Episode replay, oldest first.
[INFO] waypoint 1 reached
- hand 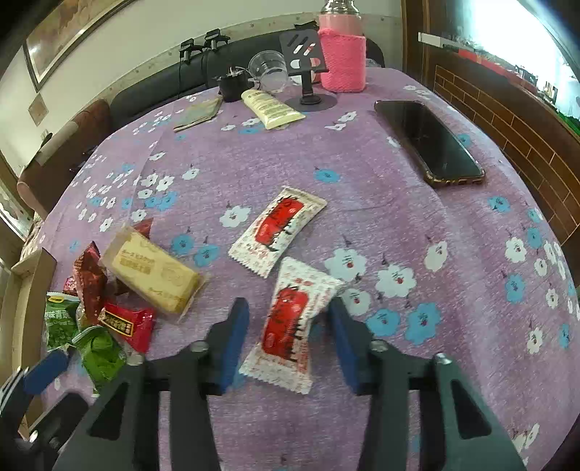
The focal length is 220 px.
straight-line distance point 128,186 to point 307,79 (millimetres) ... 292
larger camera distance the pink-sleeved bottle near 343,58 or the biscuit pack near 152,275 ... pink-sleeved bottle
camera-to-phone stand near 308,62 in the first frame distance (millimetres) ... 227
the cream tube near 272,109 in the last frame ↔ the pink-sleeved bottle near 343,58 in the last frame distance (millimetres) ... 135
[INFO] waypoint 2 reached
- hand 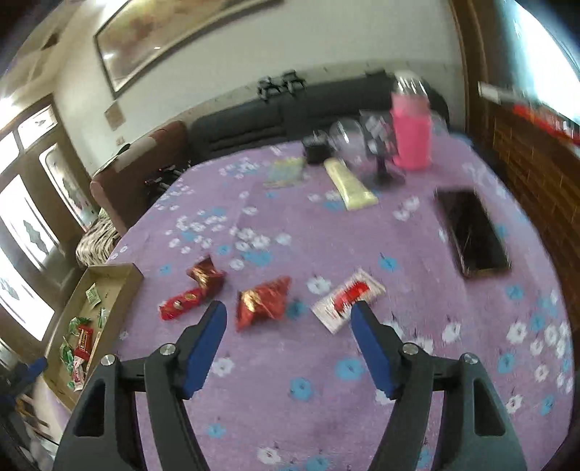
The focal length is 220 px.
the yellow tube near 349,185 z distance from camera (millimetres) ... 339
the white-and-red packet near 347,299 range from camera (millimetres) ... 211
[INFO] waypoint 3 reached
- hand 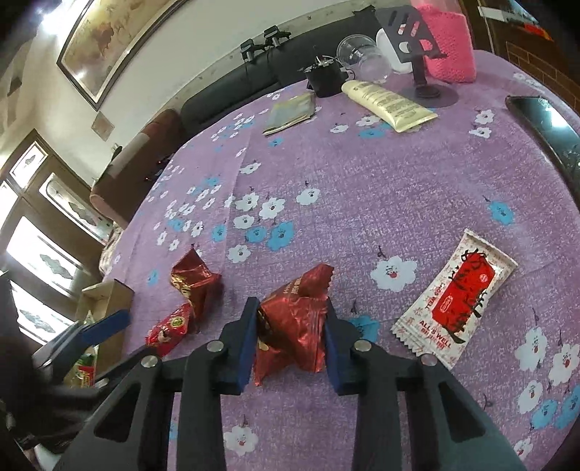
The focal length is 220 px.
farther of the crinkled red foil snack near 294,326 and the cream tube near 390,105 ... cream tube
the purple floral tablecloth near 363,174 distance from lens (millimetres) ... 161
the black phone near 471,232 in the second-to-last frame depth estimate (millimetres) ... 207
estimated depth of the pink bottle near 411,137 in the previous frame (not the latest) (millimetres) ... 293
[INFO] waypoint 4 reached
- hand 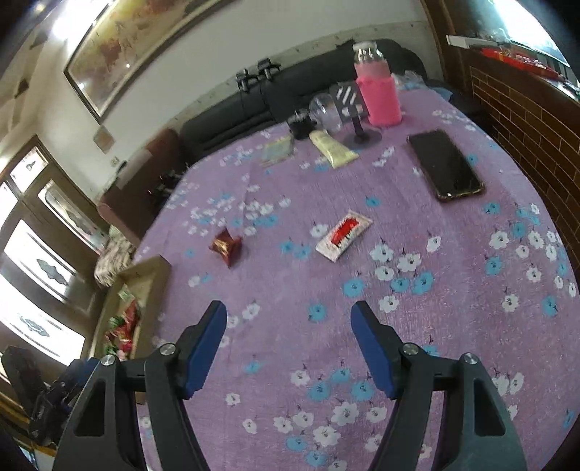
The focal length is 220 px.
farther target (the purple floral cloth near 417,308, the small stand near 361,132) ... small stand
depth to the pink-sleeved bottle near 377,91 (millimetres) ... 310
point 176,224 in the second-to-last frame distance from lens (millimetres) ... 280
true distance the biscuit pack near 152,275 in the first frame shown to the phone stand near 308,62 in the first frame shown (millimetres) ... 310
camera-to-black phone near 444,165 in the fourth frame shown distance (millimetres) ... 240
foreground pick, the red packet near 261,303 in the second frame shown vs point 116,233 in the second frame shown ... red packet near 261,303 in the second frame shown
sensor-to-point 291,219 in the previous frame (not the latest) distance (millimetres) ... 172
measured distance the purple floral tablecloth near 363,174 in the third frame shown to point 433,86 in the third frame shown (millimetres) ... 190
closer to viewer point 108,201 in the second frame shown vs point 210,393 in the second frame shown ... point 210,393 in the second frame shown
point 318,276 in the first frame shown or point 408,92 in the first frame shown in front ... point 318,276 in the first frame shown
